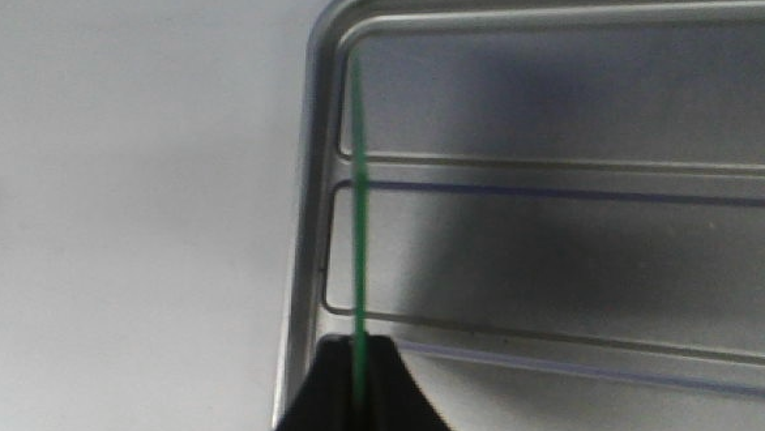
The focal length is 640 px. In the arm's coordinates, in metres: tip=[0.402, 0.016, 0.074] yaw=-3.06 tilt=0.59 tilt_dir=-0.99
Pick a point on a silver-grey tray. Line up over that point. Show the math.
Silver-grey tray: at (308, 175)
Spot straight below the gripper: (425, 359)
Gap right in the picture ~ -0.032 m
Gap up in the picture ~ 0.053 m
Picture right, in the arm's axes = (cos(yaw), sin(yaw)) = (cos(-3.06), sin(-3.06)) = (-0.997, -0.082)
Picture up, in the arm's axes = (-sin(yaw), cos(yaw)) = (0.082, -0.997)
Move = gap right * picture right + gap up * picture up = -0.032 * (-0.997, -0.082) + 0.053 * (0.082, -0.997) = (0.036, -0.050) m
Goal = tip + move = (0.402, 0.016) + (0.036, -0.050) = (0.438, -0.034) m
Length of the move = sqrt(0.036**2 + (-0.050)**2) = 0.062 m
Lined up before moving (within 0.02 m)? 0.062 >= 0.02, so no
